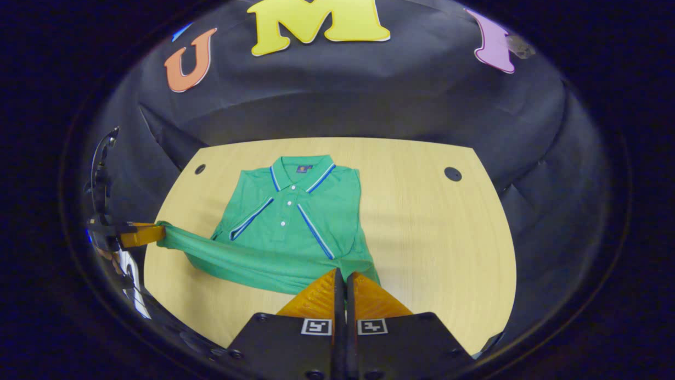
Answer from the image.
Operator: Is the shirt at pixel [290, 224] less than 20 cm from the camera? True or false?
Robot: False
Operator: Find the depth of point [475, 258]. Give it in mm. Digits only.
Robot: 255
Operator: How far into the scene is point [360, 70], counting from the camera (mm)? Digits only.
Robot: 327
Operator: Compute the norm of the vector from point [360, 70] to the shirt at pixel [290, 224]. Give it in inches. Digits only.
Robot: 17.3
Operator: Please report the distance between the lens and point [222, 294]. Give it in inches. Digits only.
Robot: 9.6
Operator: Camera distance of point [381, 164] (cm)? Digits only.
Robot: 45.6
